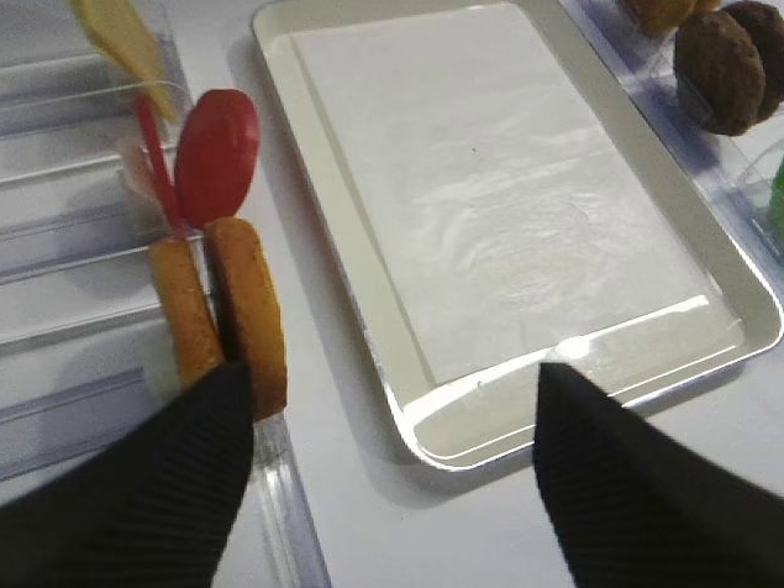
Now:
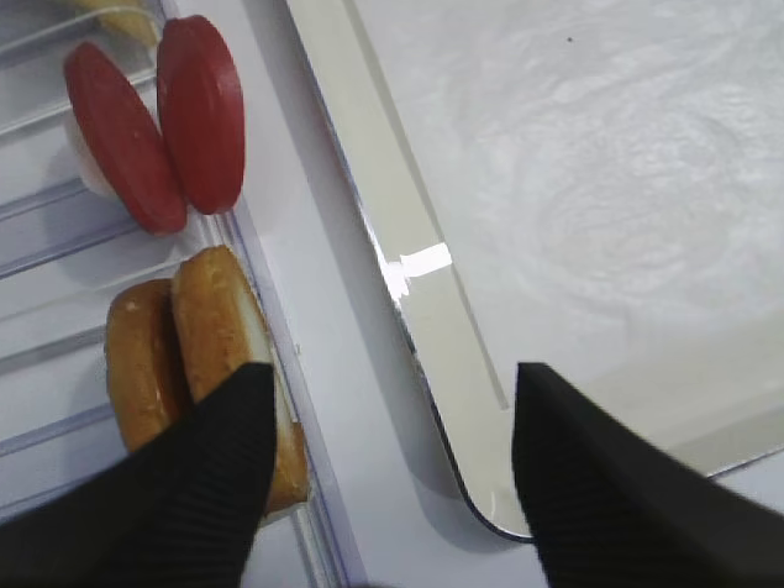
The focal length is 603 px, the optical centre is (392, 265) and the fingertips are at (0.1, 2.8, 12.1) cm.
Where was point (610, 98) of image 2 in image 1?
[501, 186]
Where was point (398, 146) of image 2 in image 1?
[353, 200]
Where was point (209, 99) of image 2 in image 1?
[233, 139]
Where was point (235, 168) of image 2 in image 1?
[244, 186]
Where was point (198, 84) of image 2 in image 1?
[227, 129]
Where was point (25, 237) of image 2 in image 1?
[36, 251]
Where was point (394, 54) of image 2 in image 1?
[352, 146]
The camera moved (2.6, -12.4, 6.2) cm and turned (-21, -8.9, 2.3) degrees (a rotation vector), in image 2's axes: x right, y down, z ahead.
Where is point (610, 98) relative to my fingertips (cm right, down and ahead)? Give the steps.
Same point in image 1: (501, 186)
Lens distortion: small
With the camera's turn undone = (501, 186) rotated by (21, 8.9, -2.3) degrees = (615, -80)
Shift in y = -80 - 98 = -178 px
Pixels from centre = -80 - 265 = -345 px
Depth = (focal length × move down - pixels from centre × move ahead) / shift = (603 × (-12.4) - (-345) × 6.2) / (-178) = (-7477.2 - (-2139)) / (-178) = -5338.2 / (-178) = 30.0 cm
Right of the camera = (x - centre x) × depth / focal length = (610 - 392) × 30.0 / 603 = 10.8 cm
Down from the camera = (y - centre y) × depth / focal length = (98 - 265) × 30.0 / 603 = -8.3 cm
Offset = (right, down, depth) - fingertips = (10.8, -8.3, 30.0) - (0.1, 2.8, 12.1) = (10.7, -11.1, 17.9) cm
Is that point where the fingertips would close? no
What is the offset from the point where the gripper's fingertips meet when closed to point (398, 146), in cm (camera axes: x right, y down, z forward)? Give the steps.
Same point in image 1: (353, 200)
Lens distortion: small
With the camera's turn undone = (353, 200) rotated by (21, 8.9, -2.3) degrees = (441, -45)
Shift in y = -45 - 146 = -191 px
Pixels from centre = -45 - 265 = -310 px
Depth = (focal length × move down - pixels from centre × move ahead) / shift = (603 × (-12.4) - (-310) × 6.2) / (-191) = (-7477.2 - (-1922)) / (-191) = -5555.2 / (-191) = 29.1 cm
Right of the camera = (x - centre x) × depth / focal length = (398 - 392) × 29.1 / 603 = 0.3 cm
Down from the camera = (y - centre y) × depth / focal length = (146 - 265) × 29.1 / 603 = -5.7 cm
Offset = (right, down, depth) - fingertips = (0.3, -5.7, 29.1) - (0.1, 2.8, 12.1) = (0.2, -8.5, 17.0) cm
Is that point where the fingertips would close? no
